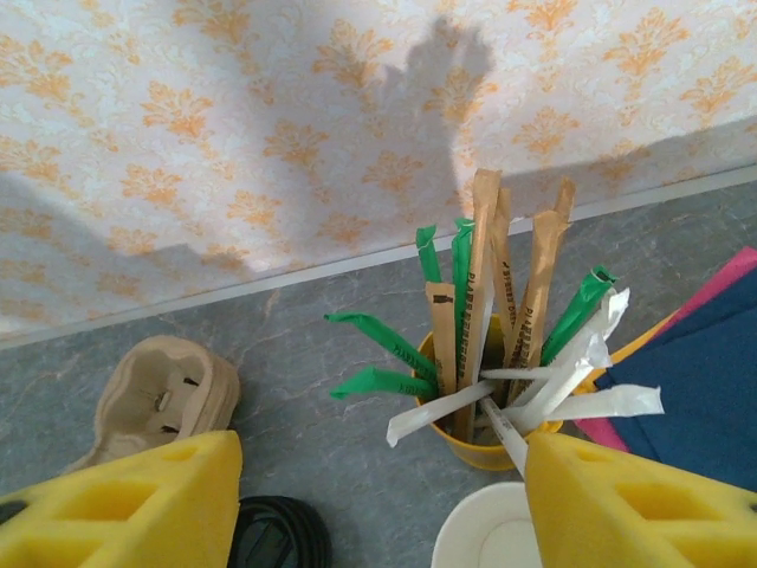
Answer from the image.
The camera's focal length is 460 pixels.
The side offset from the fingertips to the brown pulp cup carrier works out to twenty-one centimetres to the left.
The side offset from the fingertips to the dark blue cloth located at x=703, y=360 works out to twenty-two centimetres to the right.
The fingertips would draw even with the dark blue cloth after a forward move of twenty centimetres.
